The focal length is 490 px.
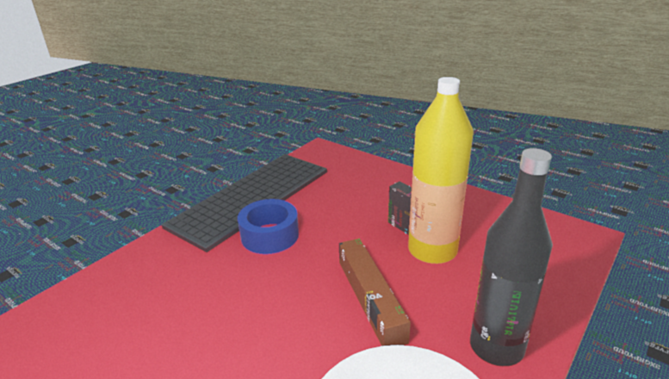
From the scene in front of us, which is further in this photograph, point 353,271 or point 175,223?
point 175,223

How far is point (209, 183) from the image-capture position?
2642 mm

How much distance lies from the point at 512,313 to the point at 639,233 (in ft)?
6.327

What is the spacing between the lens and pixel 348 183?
107.9 cm

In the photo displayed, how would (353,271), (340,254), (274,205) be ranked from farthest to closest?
1. (274,205)
2. (340,254)
3. (353,271)

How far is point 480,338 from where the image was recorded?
25.67 inches

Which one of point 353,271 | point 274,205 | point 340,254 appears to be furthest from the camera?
point 274,205

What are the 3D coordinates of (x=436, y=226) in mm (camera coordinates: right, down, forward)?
(169, 62, 798)

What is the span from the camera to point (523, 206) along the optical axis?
0.548 m

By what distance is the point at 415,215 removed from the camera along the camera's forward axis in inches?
32.10

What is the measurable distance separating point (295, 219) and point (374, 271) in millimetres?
197

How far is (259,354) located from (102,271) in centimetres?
34.9

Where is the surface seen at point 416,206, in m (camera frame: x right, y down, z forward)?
(0.136, 0.028, 0.805)

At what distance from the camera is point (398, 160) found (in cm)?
281.1

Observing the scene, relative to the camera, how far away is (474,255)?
85.3 centimetres

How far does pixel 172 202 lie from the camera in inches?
97.97

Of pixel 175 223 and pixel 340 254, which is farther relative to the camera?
pixel 175 223

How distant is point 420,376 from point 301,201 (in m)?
0.478

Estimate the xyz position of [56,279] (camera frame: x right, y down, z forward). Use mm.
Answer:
(-1144, 370, 2009)

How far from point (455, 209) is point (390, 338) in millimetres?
240

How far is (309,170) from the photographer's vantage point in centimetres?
109.7

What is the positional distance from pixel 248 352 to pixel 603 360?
1.387 m
